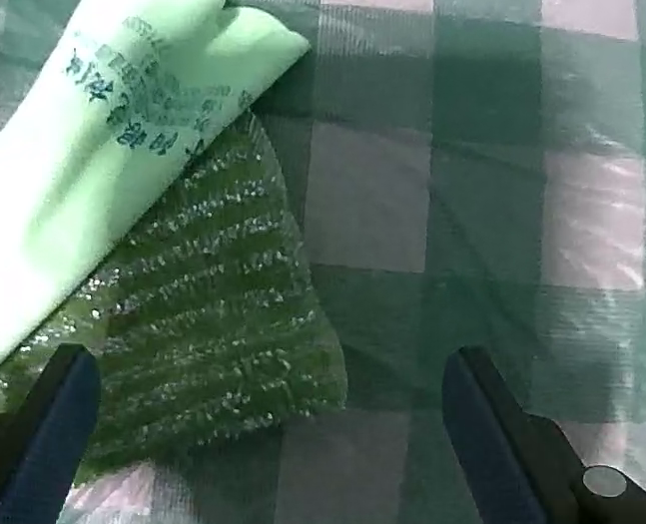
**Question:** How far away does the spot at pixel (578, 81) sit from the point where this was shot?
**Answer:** The spot at pixel (578, 81) lies at roughly 15.0 centimeters from the camera.

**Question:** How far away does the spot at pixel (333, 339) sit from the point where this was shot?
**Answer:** The spot at pixel (333, 339) lies at roughly 14.5 centimeters from the camera.

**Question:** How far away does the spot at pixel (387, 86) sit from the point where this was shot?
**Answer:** The spot at pixel (387, 86) lies at roughly 15.0 centimeters from the camera.

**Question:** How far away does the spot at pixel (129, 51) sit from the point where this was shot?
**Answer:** The spot at pixel (129, 51) lies at roughly 13.2 centimeters from the camera.

